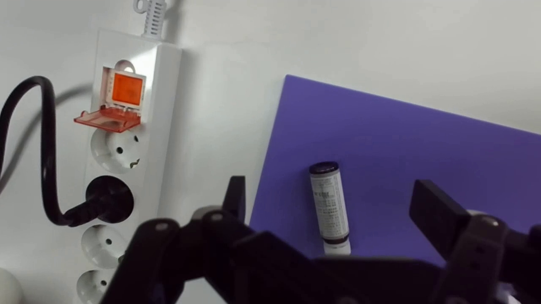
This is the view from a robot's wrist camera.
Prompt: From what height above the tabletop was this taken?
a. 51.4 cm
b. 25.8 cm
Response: b

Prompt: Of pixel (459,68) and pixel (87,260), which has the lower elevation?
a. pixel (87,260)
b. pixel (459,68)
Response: b

